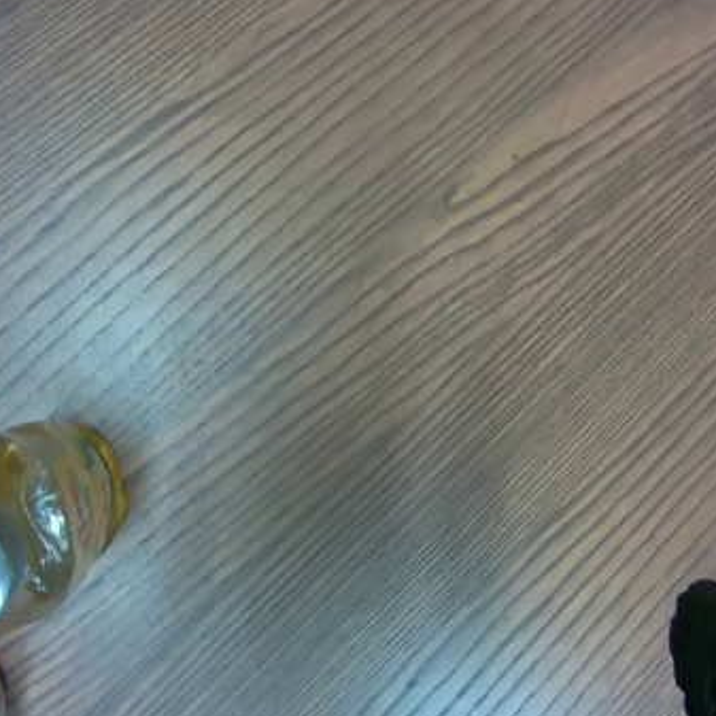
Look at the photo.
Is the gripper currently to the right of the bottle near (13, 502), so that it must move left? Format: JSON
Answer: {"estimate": true}
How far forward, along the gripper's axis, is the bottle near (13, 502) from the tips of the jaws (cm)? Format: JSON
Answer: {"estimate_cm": 8.2}
